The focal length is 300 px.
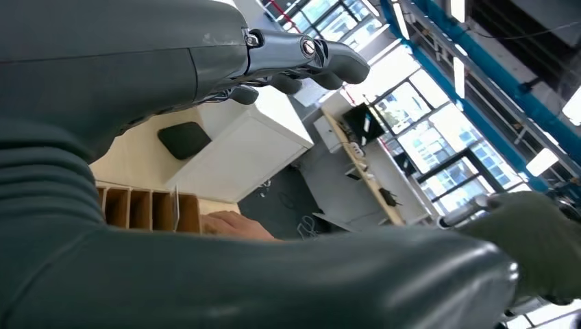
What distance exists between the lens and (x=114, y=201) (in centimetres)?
35.2

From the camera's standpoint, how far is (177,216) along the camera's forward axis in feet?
1.209
